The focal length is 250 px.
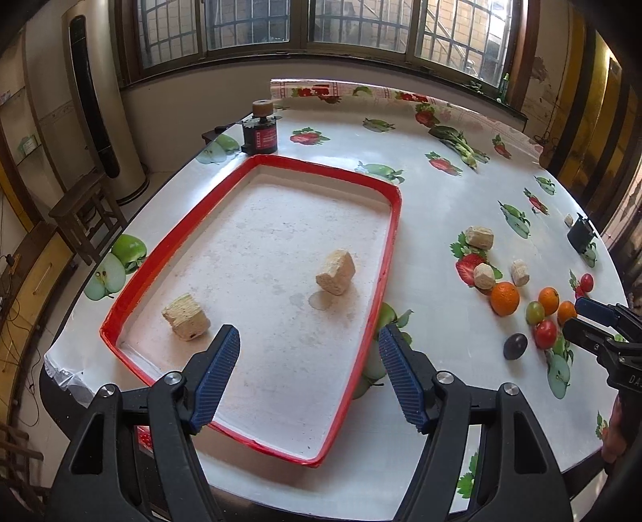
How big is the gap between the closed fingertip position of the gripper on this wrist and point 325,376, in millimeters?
67

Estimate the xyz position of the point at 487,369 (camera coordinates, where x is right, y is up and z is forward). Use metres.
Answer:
(0.167, -0.099, 0.170)

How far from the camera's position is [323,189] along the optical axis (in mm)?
317

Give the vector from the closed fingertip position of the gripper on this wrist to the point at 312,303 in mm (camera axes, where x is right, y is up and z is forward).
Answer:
(4, 0, 81)

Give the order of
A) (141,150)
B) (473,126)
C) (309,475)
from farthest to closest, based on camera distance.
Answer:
(141,150), (473,126), (309,475)

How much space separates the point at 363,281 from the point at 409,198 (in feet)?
0.55

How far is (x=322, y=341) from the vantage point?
190 millimetres

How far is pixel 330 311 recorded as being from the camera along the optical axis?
207mm

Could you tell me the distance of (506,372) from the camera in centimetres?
16.5

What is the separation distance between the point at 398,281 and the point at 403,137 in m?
0.40

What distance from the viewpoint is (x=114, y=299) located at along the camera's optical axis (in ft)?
0.65

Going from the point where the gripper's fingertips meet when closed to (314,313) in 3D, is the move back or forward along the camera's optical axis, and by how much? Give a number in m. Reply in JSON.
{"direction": "forward", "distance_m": 0.075}

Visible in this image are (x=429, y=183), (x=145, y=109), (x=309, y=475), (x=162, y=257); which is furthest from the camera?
(x=145, y=109)

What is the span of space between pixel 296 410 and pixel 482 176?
20.57 inches

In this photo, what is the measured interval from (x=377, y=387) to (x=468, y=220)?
269mm

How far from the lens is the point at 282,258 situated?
0.791 feet

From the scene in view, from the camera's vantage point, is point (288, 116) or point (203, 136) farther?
point (203, 136)

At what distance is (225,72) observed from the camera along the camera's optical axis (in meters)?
1.09

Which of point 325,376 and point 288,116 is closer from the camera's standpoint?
point 325,376

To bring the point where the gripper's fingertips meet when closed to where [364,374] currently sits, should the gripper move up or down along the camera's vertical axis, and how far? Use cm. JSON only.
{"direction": "down", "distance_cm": 5.1}

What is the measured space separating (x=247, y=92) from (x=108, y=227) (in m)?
1.28

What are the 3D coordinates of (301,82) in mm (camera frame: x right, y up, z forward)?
(-17, 425, 471)

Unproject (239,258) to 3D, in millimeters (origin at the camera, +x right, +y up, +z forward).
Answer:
(-69, 5, 240)

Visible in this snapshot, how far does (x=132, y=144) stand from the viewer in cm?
138.9

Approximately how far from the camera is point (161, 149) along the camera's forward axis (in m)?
1.58

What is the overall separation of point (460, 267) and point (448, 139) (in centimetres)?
41.1

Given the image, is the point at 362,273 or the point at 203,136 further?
the point at 203,136
